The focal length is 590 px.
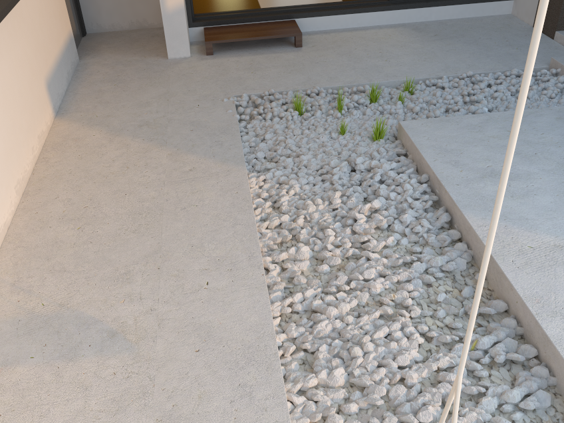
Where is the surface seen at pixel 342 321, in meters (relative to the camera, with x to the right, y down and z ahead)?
(0.21, 0.38, 2.04)

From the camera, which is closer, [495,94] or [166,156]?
[166,156]

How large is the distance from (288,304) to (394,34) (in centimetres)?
304

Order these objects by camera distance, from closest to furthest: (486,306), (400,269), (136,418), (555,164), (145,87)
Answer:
(136,418), (486,306), (400,269), (555,164), (145,87)

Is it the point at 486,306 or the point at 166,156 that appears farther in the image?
the point at 166,156

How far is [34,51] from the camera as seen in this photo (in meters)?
3.28

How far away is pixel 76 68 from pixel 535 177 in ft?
10.3

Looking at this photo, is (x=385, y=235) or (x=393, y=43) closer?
(x=385, y=235)

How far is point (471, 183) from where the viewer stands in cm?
261

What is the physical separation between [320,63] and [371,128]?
41.0 inches

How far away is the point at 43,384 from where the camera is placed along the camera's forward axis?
180 cm

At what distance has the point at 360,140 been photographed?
3168mm

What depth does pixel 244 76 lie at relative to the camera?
13.0 feet

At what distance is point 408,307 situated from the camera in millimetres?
2120

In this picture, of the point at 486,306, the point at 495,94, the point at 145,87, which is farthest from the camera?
the point at 145,87

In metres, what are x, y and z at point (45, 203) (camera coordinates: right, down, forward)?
(-1.10, -0.04, 2.71)

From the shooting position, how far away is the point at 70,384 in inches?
70.6

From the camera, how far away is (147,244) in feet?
7.90

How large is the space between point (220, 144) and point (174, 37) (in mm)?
1463

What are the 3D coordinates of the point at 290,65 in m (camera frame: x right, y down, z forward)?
(0.05, -0.99, 4.09)

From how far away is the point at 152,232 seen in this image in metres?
2.48

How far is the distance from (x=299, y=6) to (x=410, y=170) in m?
2.44

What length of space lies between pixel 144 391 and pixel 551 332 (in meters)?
1.28
